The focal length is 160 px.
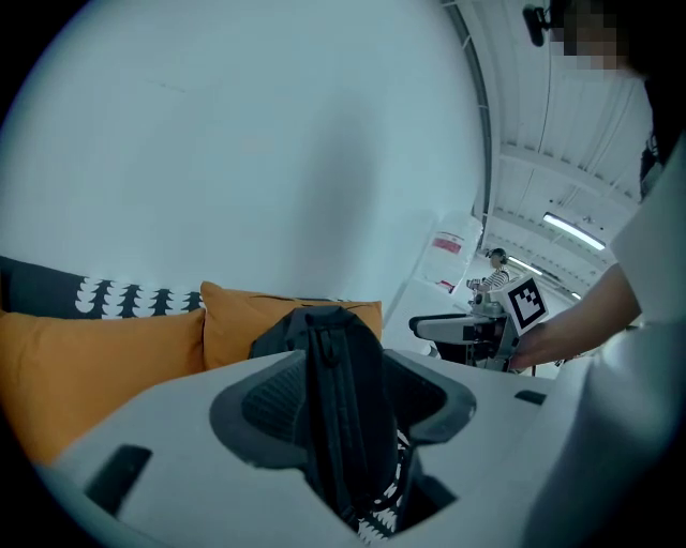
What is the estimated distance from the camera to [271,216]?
350 millimetres

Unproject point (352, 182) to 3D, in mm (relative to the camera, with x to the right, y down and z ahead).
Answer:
(29, -274, 457)

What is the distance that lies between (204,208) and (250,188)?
0.101 m

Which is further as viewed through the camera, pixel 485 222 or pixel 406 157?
pixel 485 222

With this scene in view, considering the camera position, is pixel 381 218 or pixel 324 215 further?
pixel 381 218

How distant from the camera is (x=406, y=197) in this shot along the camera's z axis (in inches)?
26.70

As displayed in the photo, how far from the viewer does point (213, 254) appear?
29.2 centimetres

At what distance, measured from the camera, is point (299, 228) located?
1.358 ft

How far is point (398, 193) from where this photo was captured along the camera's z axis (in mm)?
626

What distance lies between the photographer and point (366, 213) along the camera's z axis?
0.555 meters

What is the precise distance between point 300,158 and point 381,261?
0.548 metres

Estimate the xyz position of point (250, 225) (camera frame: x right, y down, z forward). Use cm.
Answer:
(-20.4, -10.4, 32.4)

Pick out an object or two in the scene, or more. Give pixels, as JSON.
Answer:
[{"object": "black strap", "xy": [338, 417]}]

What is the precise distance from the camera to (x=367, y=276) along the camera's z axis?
72.0 cm

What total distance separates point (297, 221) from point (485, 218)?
4401mm

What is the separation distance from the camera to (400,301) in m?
0.987

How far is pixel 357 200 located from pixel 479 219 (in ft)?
13.576

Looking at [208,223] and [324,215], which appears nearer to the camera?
[208,223]
